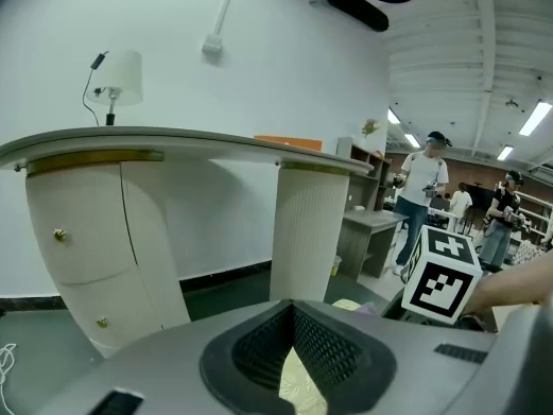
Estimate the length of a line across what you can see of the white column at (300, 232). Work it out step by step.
True size ~ 25.1 cm
Opposite edges: (274, 230), (337, 235)
Size in the image = sqrt((337 - 274)**2 + (235 - 230)**2) = 63 px
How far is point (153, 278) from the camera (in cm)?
33.1
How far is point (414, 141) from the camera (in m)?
3.610
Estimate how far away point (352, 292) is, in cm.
99.7
